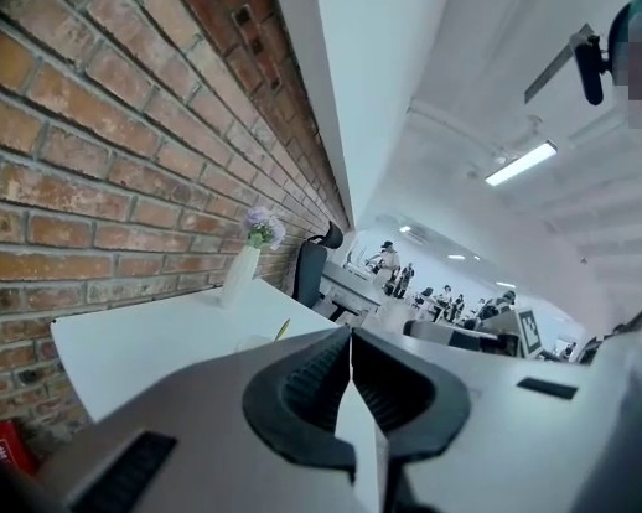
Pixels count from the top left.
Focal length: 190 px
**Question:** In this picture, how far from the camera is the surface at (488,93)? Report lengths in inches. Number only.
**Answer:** 40.4

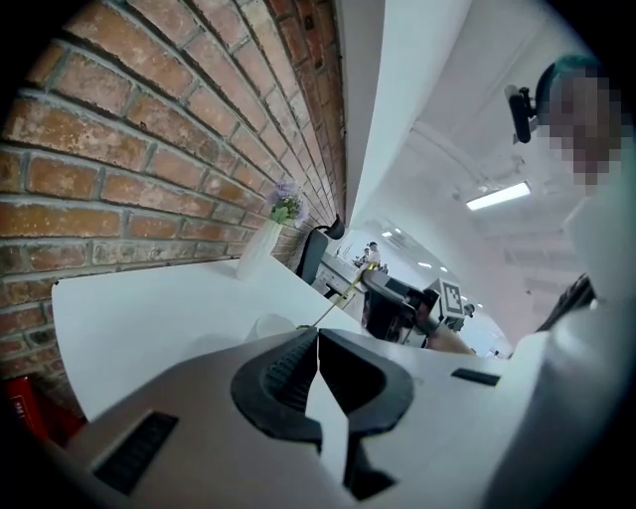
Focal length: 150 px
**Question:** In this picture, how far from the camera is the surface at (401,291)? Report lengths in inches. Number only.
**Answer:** 8.5

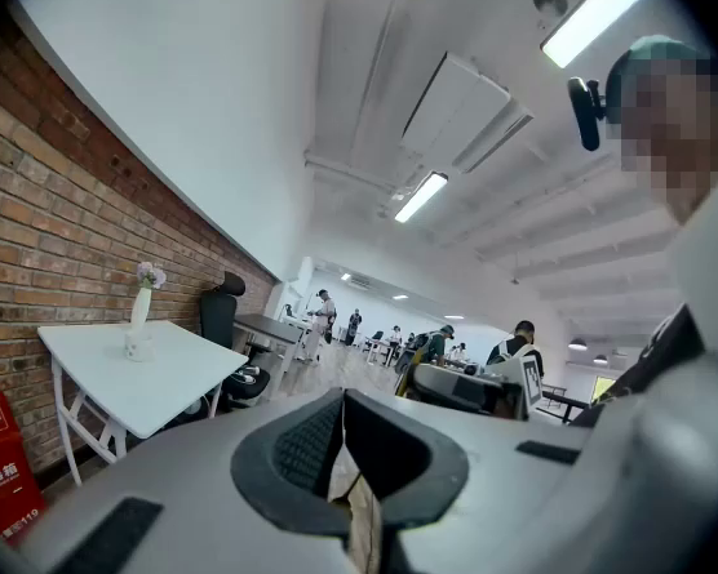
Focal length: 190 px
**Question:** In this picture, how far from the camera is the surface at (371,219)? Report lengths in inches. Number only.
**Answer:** 154.1

